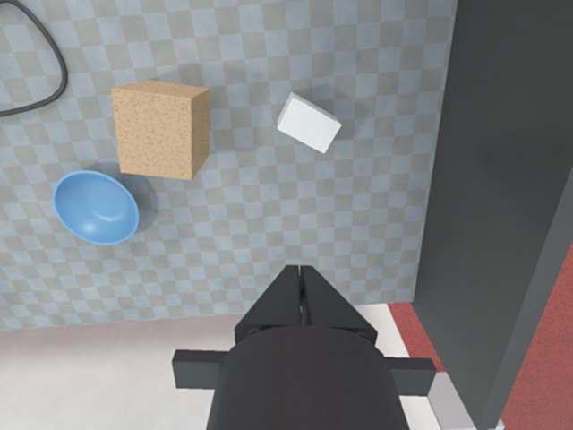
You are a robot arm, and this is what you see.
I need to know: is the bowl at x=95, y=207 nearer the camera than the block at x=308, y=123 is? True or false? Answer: false
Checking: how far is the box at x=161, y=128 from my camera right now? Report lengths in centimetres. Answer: around 28.1 cm
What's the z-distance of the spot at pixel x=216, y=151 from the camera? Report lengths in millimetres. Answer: around 379 mm
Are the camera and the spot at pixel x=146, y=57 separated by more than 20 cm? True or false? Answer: true
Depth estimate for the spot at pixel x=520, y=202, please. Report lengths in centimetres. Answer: around 24.9 cm
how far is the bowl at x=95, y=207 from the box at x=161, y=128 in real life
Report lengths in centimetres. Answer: around 19.5 cm
